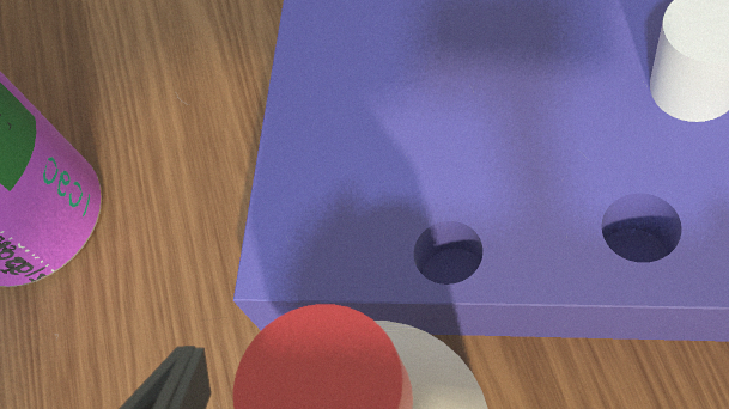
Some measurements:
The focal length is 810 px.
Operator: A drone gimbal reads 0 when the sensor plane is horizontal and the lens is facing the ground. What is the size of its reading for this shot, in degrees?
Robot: 30°.
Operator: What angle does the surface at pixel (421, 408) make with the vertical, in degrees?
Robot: 27°.
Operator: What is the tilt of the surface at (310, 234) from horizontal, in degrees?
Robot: 0°.
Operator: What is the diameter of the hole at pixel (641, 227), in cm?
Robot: 2.6 cm.
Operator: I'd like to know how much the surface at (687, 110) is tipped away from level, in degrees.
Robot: 90°.
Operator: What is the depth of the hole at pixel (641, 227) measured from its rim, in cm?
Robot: 2.7 cm.
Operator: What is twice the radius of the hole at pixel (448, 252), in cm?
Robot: 2.4 cm.
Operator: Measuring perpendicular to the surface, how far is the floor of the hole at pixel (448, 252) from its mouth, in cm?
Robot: 2.2 cm.
